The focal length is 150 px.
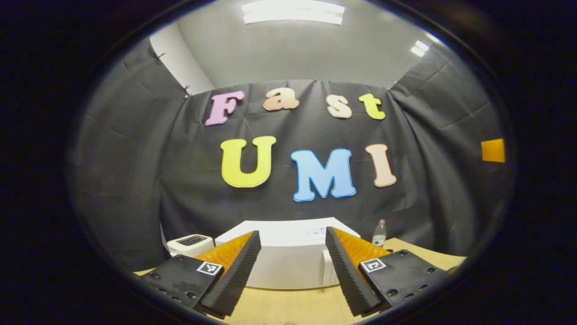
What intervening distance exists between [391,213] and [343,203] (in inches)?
13.82

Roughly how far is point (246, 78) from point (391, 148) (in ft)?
8.19

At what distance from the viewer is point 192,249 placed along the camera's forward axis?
14.92 inches

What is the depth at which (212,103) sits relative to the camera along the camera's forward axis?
3.197ft

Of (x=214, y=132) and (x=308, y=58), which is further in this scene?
(x=308, y=58)

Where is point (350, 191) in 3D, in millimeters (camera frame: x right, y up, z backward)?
(348, -167, -758)

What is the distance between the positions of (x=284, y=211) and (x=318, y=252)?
408 mm

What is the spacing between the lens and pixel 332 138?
0.86 metres

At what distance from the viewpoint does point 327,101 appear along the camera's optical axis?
37.46 inches

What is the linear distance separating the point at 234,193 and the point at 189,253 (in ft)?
1.48

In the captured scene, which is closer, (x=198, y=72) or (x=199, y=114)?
(x=199, y=114)

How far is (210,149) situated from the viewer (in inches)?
32.39

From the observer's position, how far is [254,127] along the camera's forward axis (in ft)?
2.92

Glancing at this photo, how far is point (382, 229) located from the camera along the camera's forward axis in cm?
49.1

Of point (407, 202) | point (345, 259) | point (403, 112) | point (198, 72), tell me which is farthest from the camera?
point (198, 72)

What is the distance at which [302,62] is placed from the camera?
1.71m

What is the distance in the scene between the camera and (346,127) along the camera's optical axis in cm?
89.5

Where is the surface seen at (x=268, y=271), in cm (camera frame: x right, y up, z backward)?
(-6.1, -36.0, -32.0)

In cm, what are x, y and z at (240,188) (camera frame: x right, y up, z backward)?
(-27.3, -14.5, -75.6)

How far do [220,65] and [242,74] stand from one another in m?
0.47

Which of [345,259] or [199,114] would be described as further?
[199,114]

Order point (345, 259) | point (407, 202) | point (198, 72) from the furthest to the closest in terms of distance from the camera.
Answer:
point (198, 72), point (407, 202), point (345, 259)

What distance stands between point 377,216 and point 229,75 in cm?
293.2
